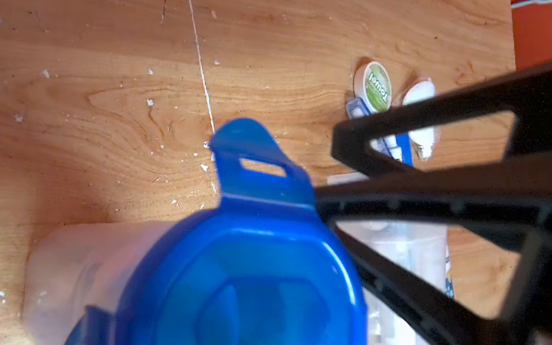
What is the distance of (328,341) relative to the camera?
0.418 ft

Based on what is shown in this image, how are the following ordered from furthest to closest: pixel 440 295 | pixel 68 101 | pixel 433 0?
pixel 433 0
pixel 68 101
pixel 440 295

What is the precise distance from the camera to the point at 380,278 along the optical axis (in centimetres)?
14.3

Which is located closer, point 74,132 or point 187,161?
point 74,132

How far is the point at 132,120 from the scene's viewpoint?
230 mm

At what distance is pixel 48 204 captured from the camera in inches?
7.44

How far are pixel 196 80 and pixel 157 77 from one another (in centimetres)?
3.0

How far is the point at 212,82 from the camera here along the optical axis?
27.7 centimetres

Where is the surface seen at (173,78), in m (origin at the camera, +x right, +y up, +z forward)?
(-0.068, 0.057, 0.254)

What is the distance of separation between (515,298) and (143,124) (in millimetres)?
191

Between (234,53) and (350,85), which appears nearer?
(234,53)

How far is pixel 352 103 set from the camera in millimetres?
377

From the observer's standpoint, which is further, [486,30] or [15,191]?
[486,30]

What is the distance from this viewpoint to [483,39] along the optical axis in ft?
1.960

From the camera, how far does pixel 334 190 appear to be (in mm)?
138

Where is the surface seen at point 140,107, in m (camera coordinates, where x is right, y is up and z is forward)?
(-0.084, 0.038, 0.235)

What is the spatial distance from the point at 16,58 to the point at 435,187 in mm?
196

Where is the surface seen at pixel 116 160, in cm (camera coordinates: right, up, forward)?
(-9.4, 0.7, 22.0)

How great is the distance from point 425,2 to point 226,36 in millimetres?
296

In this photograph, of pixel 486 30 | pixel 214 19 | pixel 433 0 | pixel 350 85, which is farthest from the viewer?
pixel 486 30

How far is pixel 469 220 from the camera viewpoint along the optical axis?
0.124 metres

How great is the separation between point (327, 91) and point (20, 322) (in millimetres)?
289

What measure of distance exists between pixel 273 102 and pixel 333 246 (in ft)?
0.666
